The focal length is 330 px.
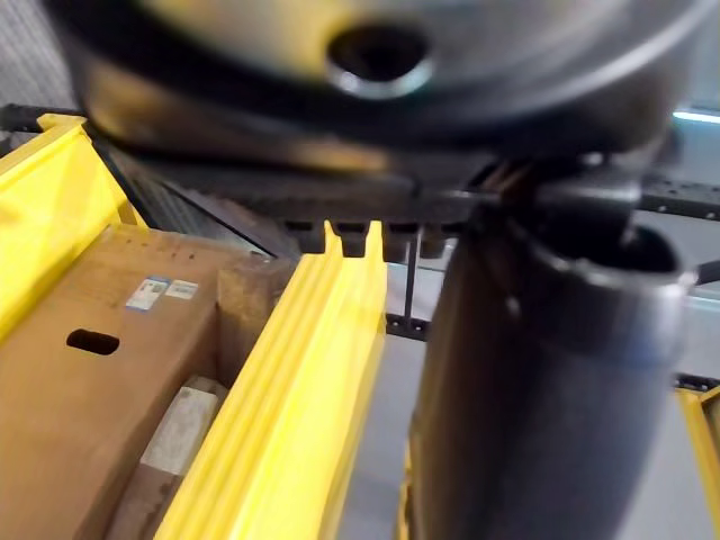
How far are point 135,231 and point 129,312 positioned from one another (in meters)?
0.174

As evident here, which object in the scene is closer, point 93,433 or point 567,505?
point 567,505

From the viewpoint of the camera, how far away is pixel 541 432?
4.5 centimetres

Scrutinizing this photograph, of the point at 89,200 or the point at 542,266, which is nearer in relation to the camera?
the point at 542,266

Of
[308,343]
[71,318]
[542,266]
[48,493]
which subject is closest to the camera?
[542,266]

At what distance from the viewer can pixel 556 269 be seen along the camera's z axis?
4.1 cm

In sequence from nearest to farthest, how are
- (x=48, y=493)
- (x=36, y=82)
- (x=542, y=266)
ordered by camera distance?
1. (x=542, y=266)
2. (x=48, y=493)
3. (x=36, y=82)

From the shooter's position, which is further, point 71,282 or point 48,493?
point 71,282

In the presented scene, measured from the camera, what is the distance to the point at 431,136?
4.5 cm

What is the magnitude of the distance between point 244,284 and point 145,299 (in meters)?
0.150

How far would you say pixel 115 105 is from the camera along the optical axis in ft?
0.145

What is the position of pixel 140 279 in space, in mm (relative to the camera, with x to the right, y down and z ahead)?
(-362, -15, 516)

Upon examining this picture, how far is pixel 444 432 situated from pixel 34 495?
1.758 feet

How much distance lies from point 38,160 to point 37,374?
307 mm

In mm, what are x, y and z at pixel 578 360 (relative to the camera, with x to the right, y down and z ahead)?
(25, 9, 41)

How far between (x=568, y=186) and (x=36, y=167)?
699mm

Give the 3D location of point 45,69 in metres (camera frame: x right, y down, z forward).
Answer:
(-0.636, -0.425, 0.621)

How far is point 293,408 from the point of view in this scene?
0.252m

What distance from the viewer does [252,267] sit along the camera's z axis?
1.617 ft

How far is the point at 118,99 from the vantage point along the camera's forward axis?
0.044 meters

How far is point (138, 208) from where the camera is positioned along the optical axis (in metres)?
0.644

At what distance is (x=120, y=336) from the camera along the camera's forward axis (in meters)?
0.454

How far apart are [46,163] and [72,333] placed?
0.262 m
